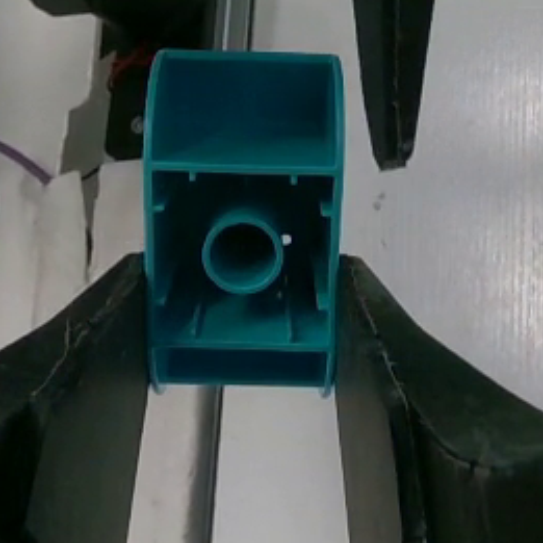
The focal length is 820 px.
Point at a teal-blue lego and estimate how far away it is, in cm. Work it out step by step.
Location: (244, 125)
Opposite edges: (238, 383), (246, 53)
Apparent size = √((246 - 238)² + (383 - 53)²) = 330 px
Physical size ≈ 5.7 cm
Distance = focal length · physical size / apparent size = 820 · 5.7 / 330 = 14.2 cm
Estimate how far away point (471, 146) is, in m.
0.38
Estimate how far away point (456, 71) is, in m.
0.39
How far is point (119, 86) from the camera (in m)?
0.50
